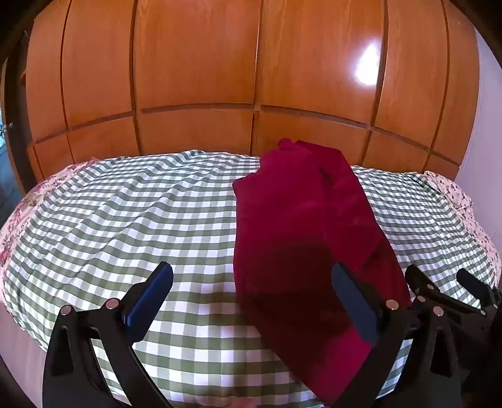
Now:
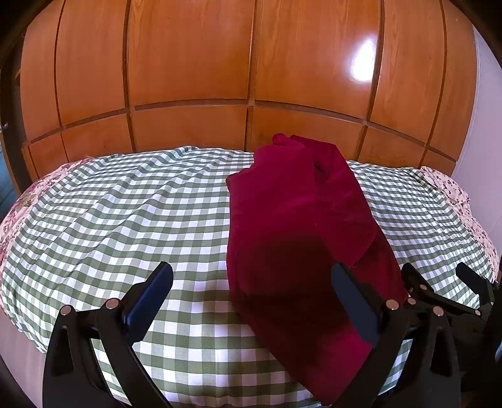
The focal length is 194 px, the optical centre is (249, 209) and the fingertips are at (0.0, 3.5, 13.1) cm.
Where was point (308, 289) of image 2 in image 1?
[313, 291]
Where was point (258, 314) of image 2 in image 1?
[264, 315]
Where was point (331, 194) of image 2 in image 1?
[336, 199]
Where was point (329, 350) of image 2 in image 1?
[332, 350]
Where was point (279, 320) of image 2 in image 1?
[284, 322]
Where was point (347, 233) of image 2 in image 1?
[350, 238]
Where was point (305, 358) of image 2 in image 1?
[309, 358]
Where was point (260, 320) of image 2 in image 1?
[266, 321]
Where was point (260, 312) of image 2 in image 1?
[266, 314]
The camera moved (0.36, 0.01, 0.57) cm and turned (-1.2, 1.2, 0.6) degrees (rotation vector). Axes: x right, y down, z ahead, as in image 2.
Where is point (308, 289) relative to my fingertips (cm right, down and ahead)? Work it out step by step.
Same point in image 1: (313, 291)
Lens distortion: too large to triangulate
Estimated depth ≈ 16.0 cm
Right of the camera ≈ 5.5 cm
Down from the camera ≈ 7.2 cm
Offset = (right, down, depth) - fingertips = (5.5, 7.2, 16.0) - (0.0, 3.5, 13.1) = (5.5, 3.7, 2.9) cm
Between the fingers? no
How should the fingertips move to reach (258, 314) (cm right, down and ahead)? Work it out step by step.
Same point in image 1: (264, 315)
Lens distortion: too large to triangulate
Estimated depth ≈ 16.9 cm
Right of the camera ≈ 0.9 cm
Down from the camera ≈ 10.3 cm
Offset = (right, down, depth) - fingertips = (0.9, 10.3, 16.9) - (0.0, 3.5, 13.1) = (0.9, 6.8, 3.8) cm
Between the fingers? no
